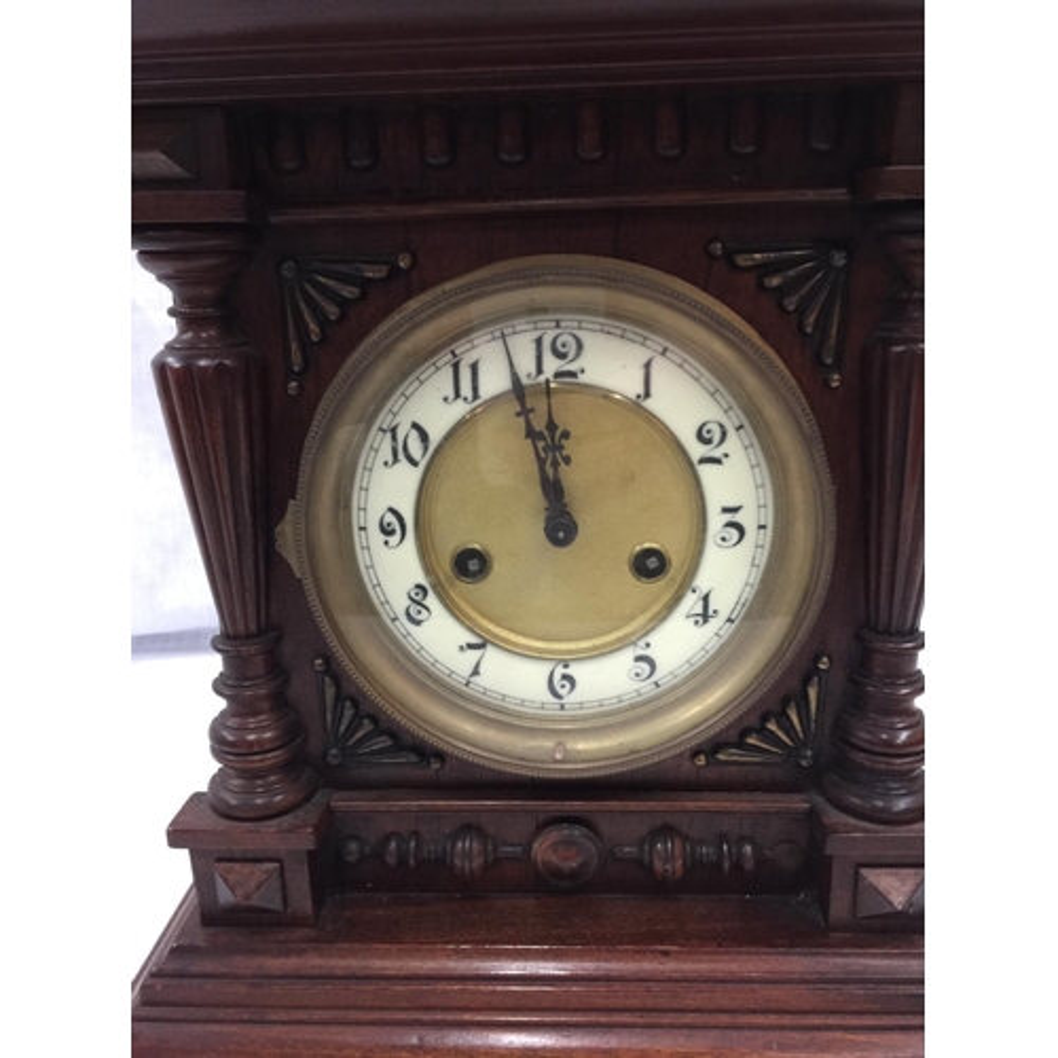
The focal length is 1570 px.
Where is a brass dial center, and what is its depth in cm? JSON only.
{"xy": [604, 506], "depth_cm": 51.7}
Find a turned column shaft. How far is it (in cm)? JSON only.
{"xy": [891, 563], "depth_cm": 50.5}
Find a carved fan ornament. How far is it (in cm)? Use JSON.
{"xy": [803, 290], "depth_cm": 50.2}
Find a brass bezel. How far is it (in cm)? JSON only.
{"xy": [722, 667], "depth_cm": 52.7}
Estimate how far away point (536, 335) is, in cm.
50.8
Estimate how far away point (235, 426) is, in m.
0.499
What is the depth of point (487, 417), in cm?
51.2
